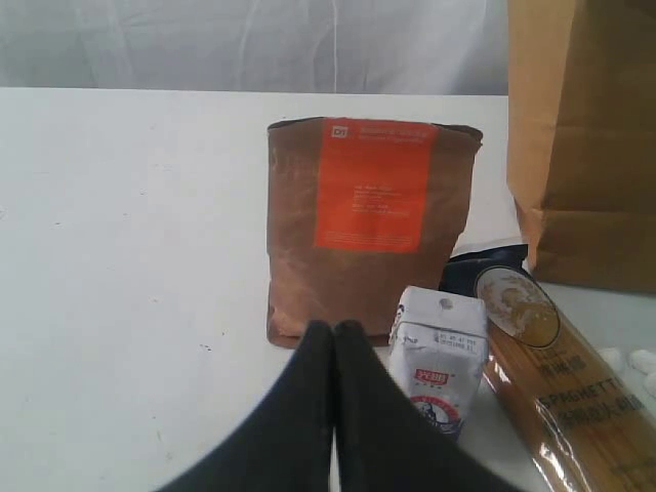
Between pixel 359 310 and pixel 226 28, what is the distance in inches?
21.37

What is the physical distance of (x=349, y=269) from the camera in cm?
32.0

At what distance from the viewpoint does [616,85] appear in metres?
0.321

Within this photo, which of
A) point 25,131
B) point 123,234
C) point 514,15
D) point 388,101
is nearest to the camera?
point 514,15

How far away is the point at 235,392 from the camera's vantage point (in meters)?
0.335

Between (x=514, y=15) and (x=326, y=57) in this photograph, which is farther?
(x=326, y=57)

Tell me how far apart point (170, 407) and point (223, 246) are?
6.35 inches

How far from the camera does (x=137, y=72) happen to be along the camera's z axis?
77.1 cm

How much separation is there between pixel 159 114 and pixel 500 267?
1.562ft

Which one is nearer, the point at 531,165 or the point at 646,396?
the point at 646,396

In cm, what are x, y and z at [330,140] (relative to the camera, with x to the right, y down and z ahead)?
(0.2, -4.7, 29.0)

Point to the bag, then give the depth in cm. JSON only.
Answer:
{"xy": [584, 144], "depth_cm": 35.6}

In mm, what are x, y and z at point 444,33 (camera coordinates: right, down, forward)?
(170, -275, 735)

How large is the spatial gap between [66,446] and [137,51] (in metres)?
0.606

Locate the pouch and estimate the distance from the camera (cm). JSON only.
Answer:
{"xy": [369, 227], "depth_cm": 30.8}

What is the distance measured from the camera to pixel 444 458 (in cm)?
6.6

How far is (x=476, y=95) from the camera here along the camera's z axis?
789mm

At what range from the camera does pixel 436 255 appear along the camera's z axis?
323mm

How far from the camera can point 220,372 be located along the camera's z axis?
0.347m

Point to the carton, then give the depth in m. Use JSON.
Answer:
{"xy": [441, 359], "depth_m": 0.252}
